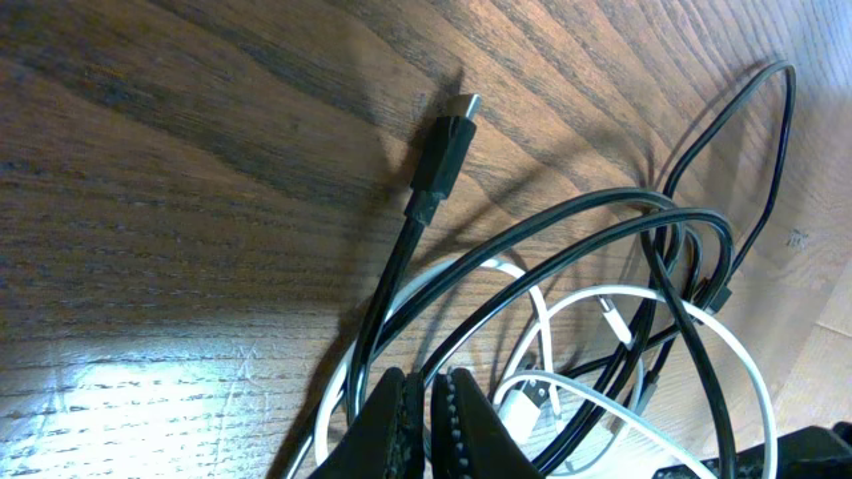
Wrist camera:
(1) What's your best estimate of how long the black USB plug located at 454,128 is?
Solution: 0.03 m.
